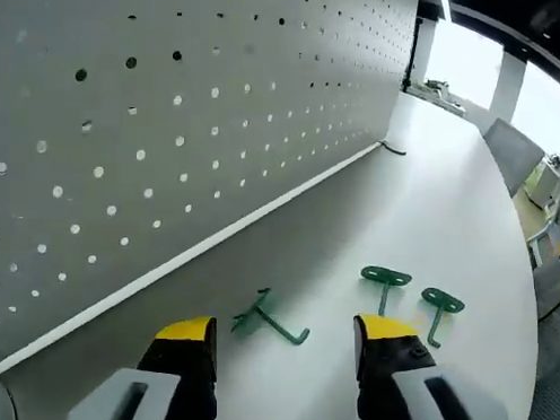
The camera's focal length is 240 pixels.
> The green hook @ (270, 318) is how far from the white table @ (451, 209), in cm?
30.7 cm.
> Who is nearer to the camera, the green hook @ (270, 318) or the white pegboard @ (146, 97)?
The white pegboard.
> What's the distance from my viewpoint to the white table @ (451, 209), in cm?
29.3 cm.
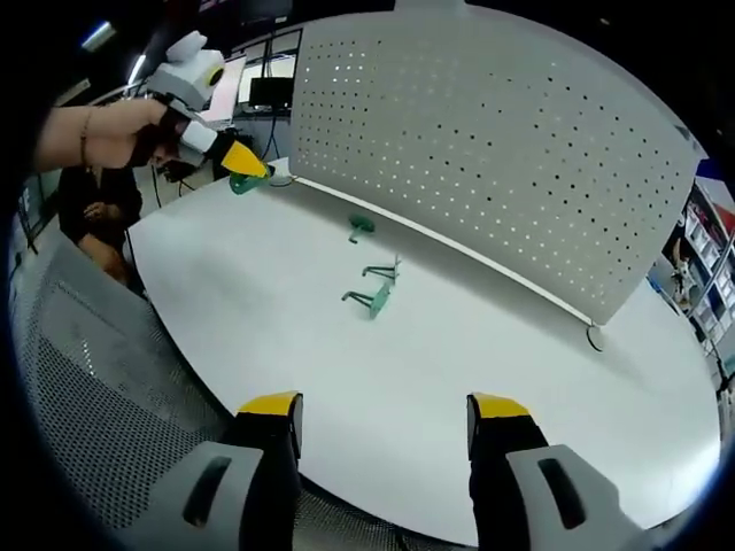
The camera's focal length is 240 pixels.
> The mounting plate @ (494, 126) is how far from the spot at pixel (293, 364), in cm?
36.3 cm.
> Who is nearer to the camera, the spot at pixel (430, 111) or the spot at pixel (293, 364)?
The spot at pixel (293, 364).
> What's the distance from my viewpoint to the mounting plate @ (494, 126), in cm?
24.8 cm.
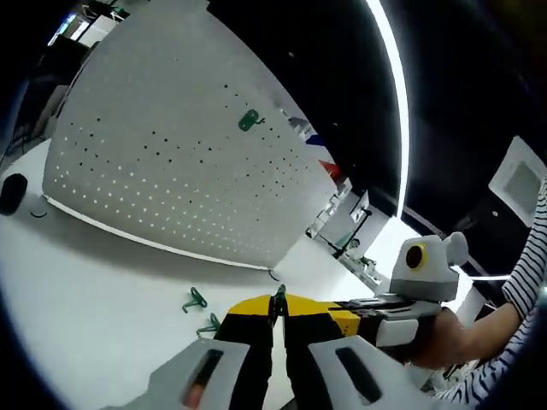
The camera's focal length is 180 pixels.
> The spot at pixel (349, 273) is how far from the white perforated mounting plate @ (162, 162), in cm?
182.5 cm.
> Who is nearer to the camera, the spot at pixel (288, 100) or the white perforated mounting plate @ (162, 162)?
The white perforated mounting plate @ (162, 162).
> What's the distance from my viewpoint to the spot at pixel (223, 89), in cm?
24.2 cm.
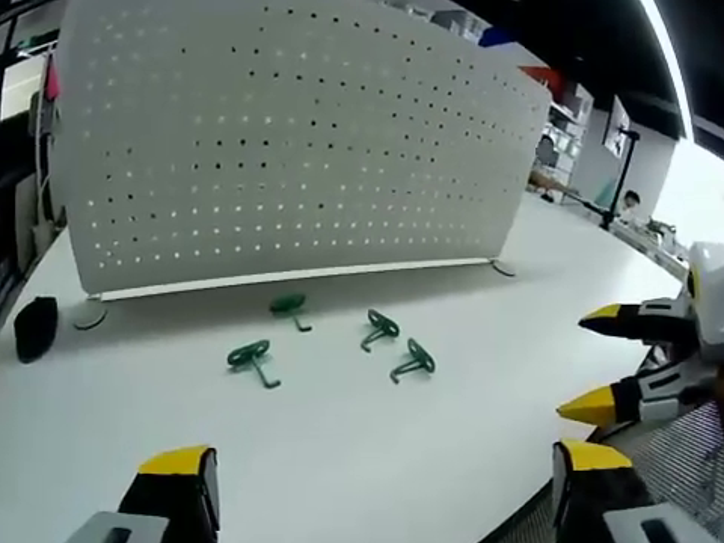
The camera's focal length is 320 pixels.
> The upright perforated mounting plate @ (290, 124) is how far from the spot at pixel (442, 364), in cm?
31.0 cm.
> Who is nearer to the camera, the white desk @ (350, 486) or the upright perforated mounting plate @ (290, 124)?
The white desk.
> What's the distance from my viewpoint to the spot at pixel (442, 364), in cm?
32.5 cm.
